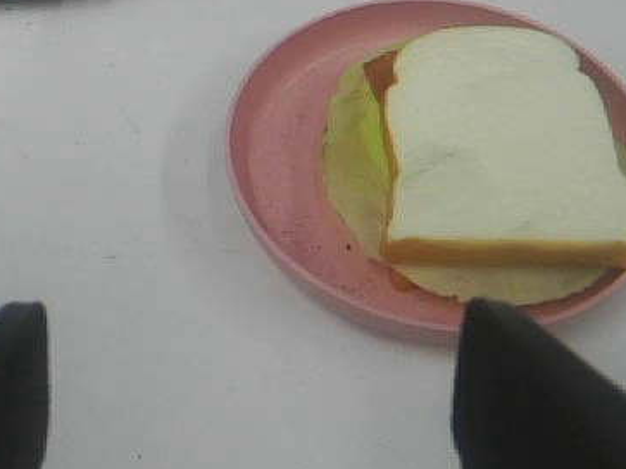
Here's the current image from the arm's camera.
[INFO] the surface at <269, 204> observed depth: 43 centimeters
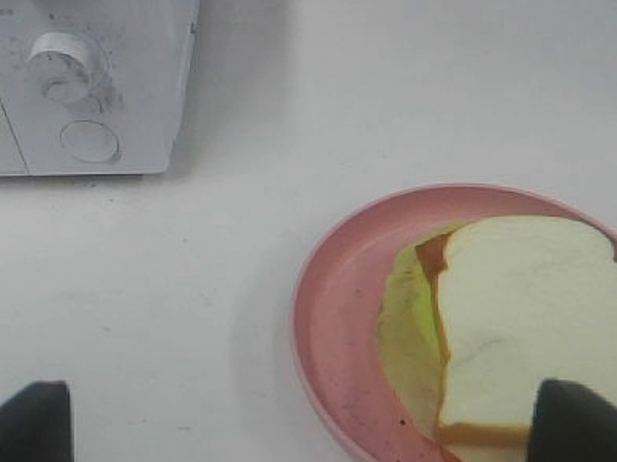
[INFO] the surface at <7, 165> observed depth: 52 centimeters
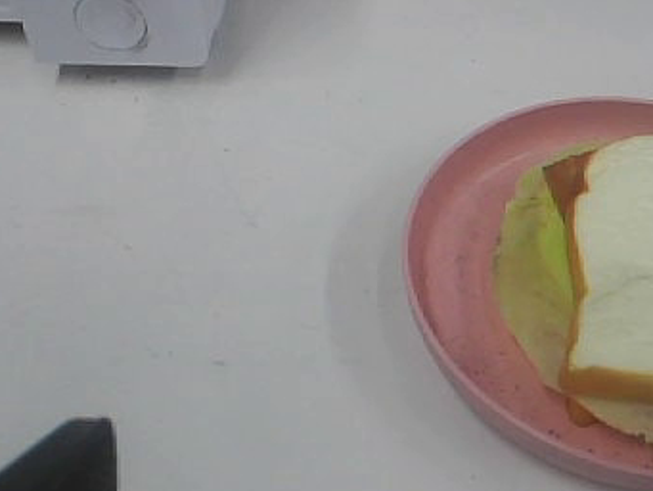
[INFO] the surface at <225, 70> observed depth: 55 centimeters
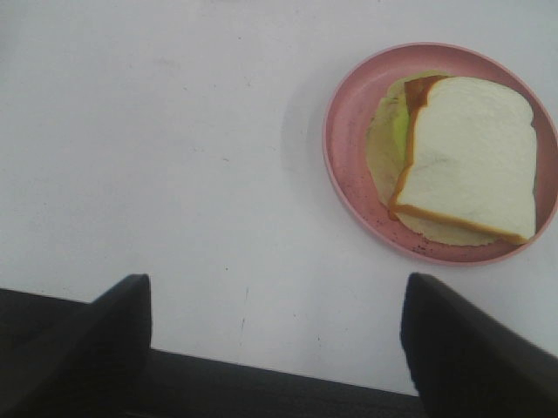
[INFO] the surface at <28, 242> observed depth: 36 centimeters
